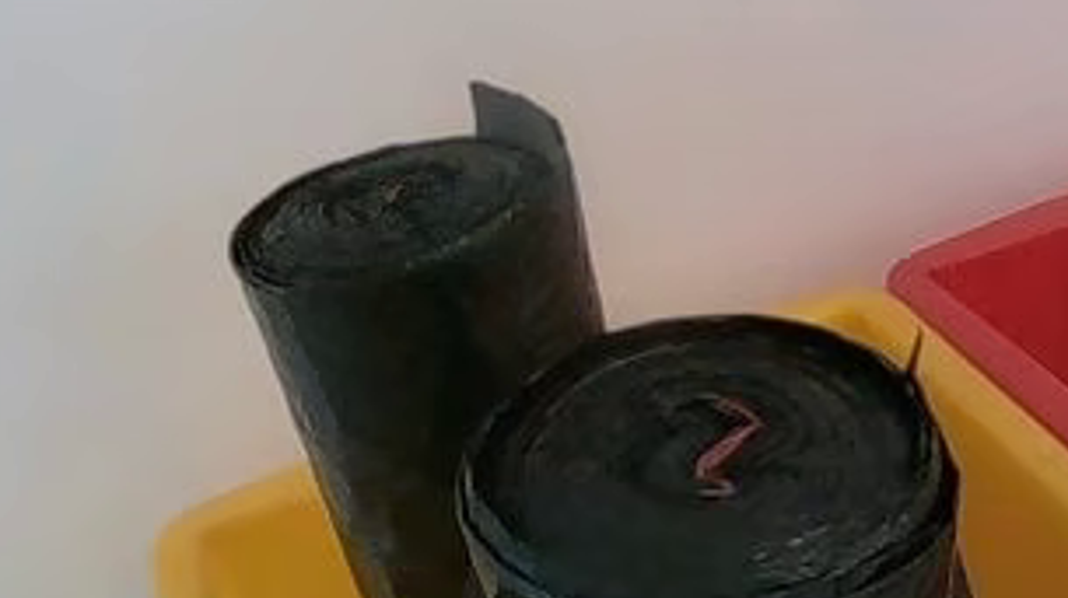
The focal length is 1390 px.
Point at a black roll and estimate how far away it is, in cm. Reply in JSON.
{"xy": [418, 278], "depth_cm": 17.7}
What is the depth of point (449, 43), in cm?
33.2
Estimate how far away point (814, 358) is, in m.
0.147
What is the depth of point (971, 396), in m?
0.297
